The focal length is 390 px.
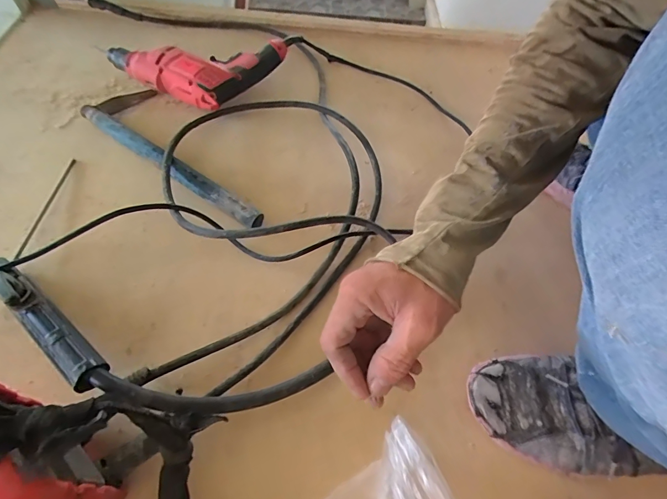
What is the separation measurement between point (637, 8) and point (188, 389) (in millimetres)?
494

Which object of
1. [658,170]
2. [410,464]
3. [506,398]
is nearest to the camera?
[658,170]

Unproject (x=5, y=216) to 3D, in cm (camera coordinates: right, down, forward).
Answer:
(-41.7, -4.2, 49.9)

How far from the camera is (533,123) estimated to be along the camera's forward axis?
0.30m

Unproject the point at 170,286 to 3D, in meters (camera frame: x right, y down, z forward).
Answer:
(-0.188, 0.043, 0.451)

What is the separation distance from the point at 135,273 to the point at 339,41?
0.62m

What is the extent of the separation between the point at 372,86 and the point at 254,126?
0.785 feet

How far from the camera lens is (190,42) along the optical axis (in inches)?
30.16

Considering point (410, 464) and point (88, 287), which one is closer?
point (410, 464)

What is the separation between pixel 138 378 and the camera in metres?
0.36

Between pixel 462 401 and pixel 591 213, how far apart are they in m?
0.34

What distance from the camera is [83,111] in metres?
0.57

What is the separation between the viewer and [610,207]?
119 mm

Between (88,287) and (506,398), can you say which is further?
(88,287)

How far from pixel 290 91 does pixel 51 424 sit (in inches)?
24.14

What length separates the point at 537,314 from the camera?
0.47 meters

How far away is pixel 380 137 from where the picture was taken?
2.003 ft

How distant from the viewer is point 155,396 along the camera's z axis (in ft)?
1.11

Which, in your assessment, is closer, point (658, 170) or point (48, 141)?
point (658, 170)

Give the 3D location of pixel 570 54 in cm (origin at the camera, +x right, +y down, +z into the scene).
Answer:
(18.2, -15.0, 30.2)

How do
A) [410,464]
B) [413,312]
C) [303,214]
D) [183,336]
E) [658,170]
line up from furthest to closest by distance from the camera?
1. [303,214]
2. [183,336]
3. [410,464]
4. [413,312]
5. [658,170]

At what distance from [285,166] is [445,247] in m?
0.36

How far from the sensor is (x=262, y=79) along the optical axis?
65.7 cm
